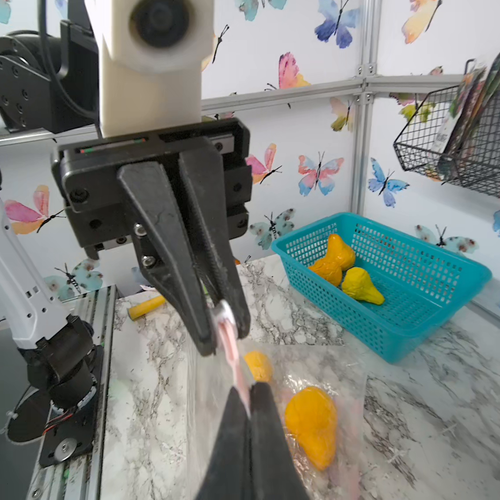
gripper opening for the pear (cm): 6.2
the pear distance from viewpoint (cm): 37.6
